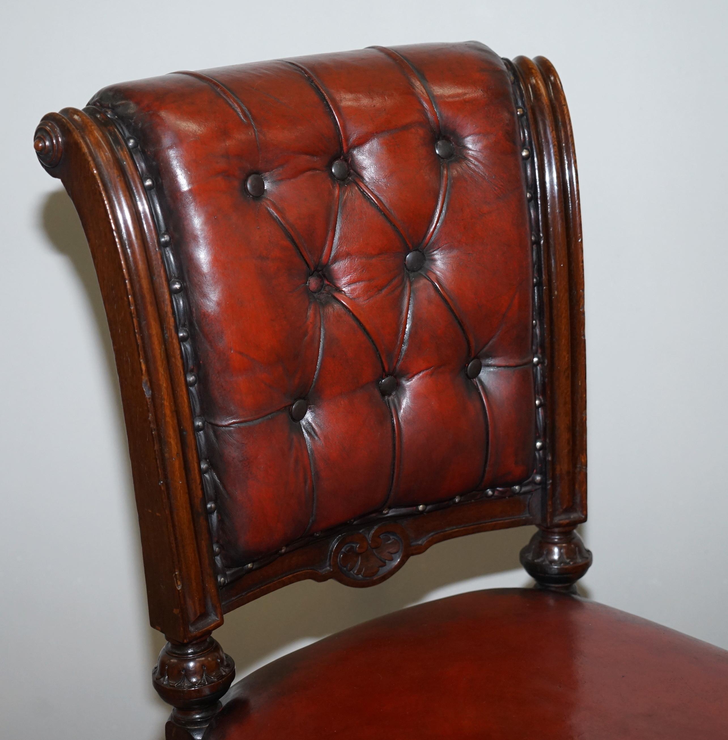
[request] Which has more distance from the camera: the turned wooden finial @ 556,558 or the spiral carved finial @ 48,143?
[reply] Looks like the turned wooden finial.
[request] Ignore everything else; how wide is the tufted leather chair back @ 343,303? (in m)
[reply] I'd say 0.47 m.
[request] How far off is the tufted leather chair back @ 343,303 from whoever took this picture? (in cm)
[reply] Around 116 cm.
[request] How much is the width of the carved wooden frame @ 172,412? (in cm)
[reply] It measures about 47 cm.
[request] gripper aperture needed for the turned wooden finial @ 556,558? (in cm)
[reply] Maybe 6 cm.
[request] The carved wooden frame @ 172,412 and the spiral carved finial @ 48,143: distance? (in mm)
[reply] Roughly 246 mm.
